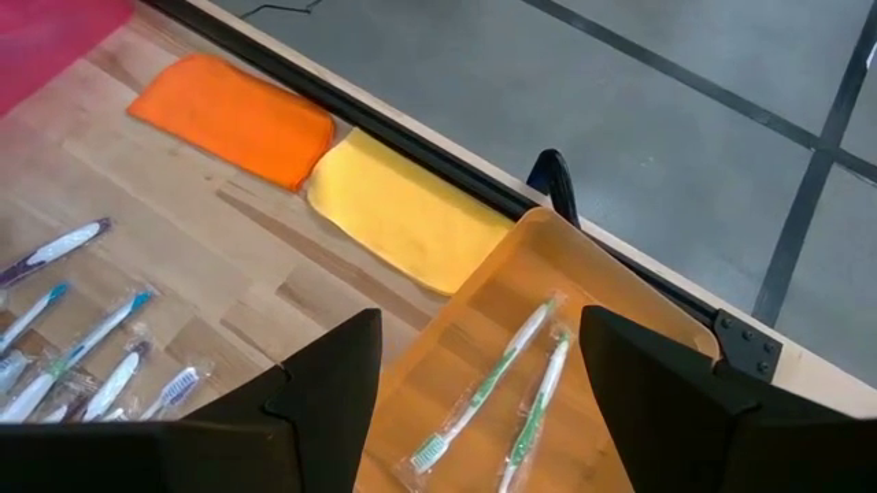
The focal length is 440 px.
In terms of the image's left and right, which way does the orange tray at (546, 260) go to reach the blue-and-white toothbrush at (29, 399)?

left

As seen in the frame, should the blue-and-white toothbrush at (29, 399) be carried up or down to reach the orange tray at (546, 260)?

up

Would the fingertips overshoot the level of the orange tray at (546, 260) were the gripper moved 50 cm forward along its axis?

yes

